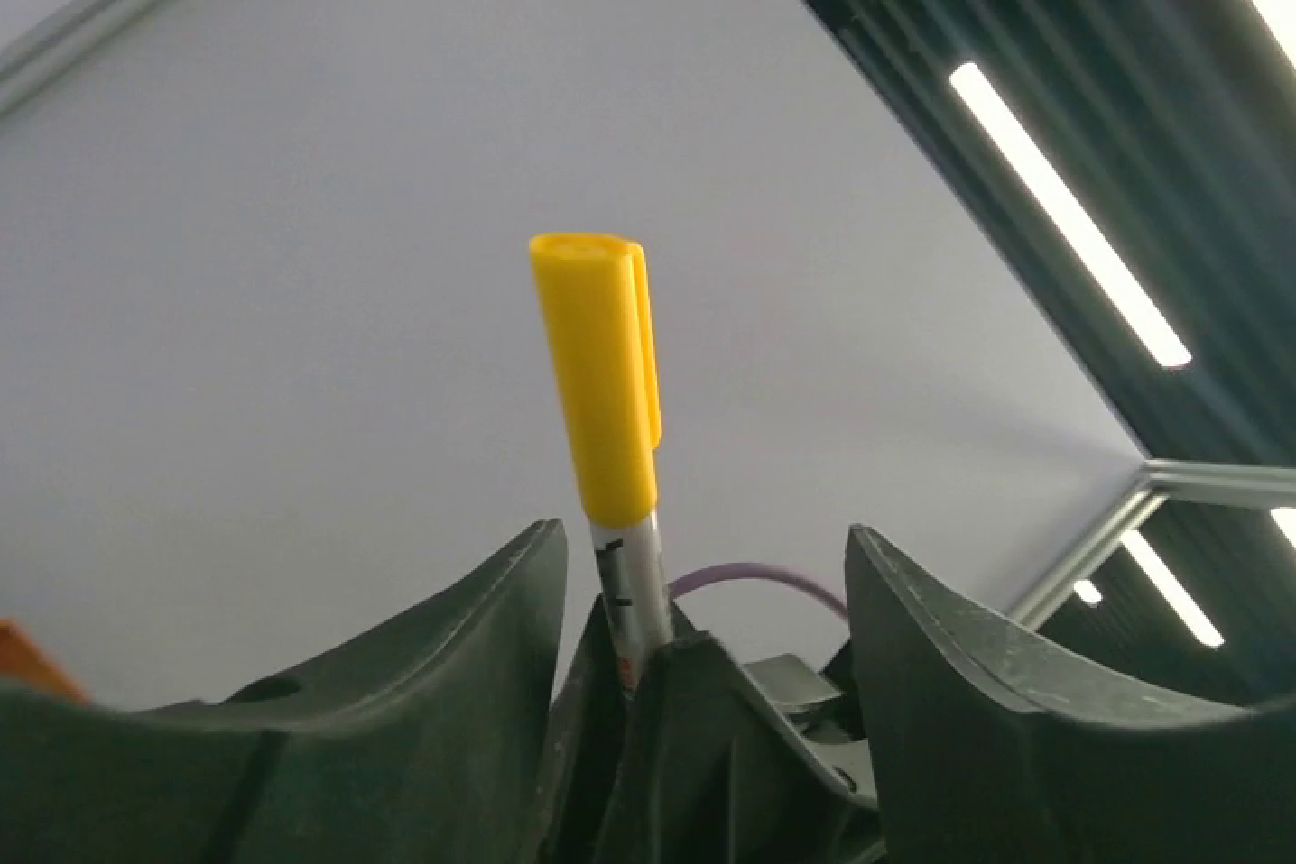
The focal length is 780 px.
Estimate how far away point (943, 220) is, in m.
0.87
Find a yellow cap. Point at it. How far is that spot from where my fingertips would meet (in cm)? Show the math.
Where the fingertips would meet: at (709, 539), depth ~ 14.9 cm
Yellow cap: at (591, 266), depth ~ 8.8 cm
Ahead = object depth - fingertip depth = 8.8 - 14.9 = -6.1 cm
Right of the fingertips ~ -1.2 cm
Down from the fingertips ~ -3.9 cm
Total distance = sqrt(ahead**2 + right**2 + down**2) = sqrt((-6.1)**2 + (-1.2)**2 + (-3.9)**2) = 7.3 cm
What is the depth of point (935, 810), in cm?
8.6
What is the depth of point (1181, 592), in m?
3.42
